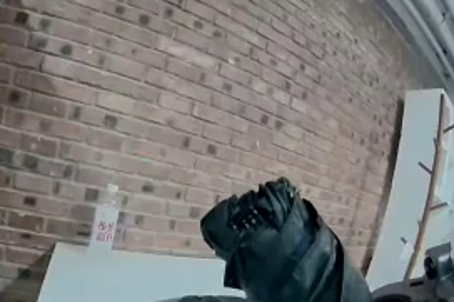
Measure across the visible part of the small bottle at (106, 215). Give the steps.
Actual size ≈ 18.7 cm
Edge pixels: (100, 249), (113, 184)
Size in pixels = √((113 - 100)² + (249 - 184)²) = 66 px
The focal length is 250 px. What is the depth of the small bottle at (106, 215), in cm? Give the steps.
Distance from the camera = focal length · actual size / size in pixels = 250 · 18.7 / 66 = 70.8 cm
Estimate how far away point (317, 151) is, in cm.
110.7
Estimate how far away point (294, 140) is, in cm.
103.8
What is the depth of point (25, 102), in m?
0.627
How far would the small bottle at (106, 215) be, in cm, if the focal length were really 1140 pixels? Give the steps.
Distance from the camera = focal length · actual size / size in pixels = 1140 · 18.7 / 66 = 323.0 cm
